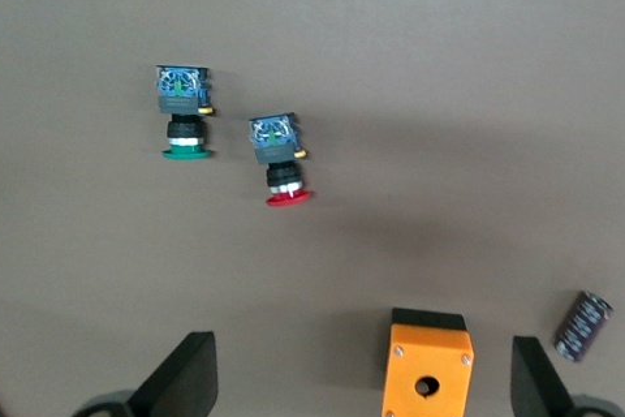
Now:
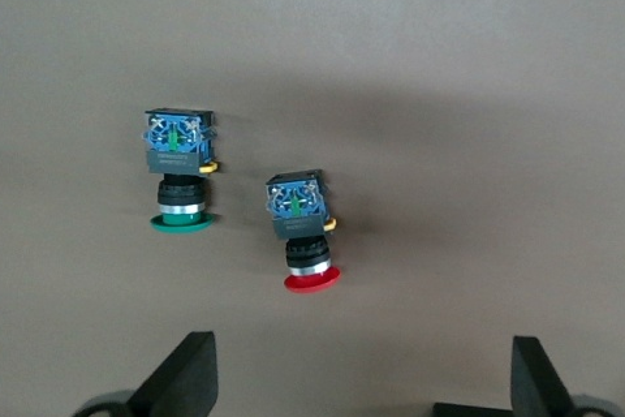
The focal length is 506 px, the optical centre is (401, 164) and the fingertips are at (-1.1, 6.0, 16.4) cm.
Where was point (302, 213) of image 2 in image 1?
[277, 142]
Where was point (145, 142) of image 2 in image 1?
[156, 90]
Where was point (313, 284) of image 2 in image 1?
[286, 199]
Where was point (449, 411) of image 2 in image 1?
[404, 312]
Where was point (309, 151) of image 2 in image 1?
[285, 100]
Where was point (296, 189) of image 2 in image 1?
[272, 124]
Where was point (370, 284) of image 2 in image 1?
[334, 206]
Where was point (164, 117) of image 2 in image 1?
[171, 70]
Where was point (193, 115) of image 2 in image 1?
[193, 68]
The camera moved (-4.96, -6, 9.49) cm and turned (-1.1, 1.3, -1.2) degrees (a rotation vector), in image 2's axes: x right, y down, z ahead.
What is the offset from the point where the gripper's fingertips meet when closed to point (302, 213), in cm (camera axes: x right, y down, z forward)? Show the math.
Same point in image 1: (277, 142)
Lens distortion: small
With the camera's turn undone = (277, 142) rotated by (1.1, -1.3, 1.2) degrees = (265, 129)
Disparity in y = 129 − 213 = -84 px
Pixels from centre = 129 − 164 = -35 px
Depth = (focal length × move down − pixels from centre × move ahead) / disparity = (506 × (-6) − (-35) × 9.49) / (-84) = (-3036 − (-332.15)) / (-84) = -2703.85 / (-84) = 32.2 cm
Right of the camera = (x − centre x) × depth / focal length = (302 − 401) × 32.2 / 506 = -6.3 cm
Down from the camera = (y − centre y) × depth / focal length = (213 − 164) × 32.2 / 506 = 3.1 cm
Offset = (right, down, depth) − fingertips = (-6.3, 3.1, 32.2) − (-1.1, 6.0, 16.4) = (-5.2, -2.9, 15.8) cm
Between the fingers? no
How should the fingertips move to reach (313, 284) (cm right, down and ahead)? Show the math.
Same point in image 1: (286, 199)
Lens distortion: small
With the camera's turn undone = (286, 199) rotated by (1.1, -1.3, 1.2) degrees = (273, 187)
Disparity in y = 187 − 284 = -97 px
Pixels from centre = 187 − 164 = 23 px
Depth = (focal length × move down − pixels from centre × move ahead) / disparity = (506 × (-6) − 23 × 9.49) / (-97) = (-3036 − 218.27) / (-97) = -3254.27 / (-97) = 33.5 cm
Right of the camera = (x − centre x) × depth / focal length = (313 − 401) × 33.5 / 506 = -5.8 cm
Down from the camera = (y − centre y) × depth / focal length = (284 − 164) × 33.5 / 506 = 7.9 cm
Offset = (right, down, depth) − fingertips = (-5.8, 7.9, 33.5) − (-1.1, 6.0, 16.4) = (-4.7, 1.9, 17.1) cm
Between the fingers? no
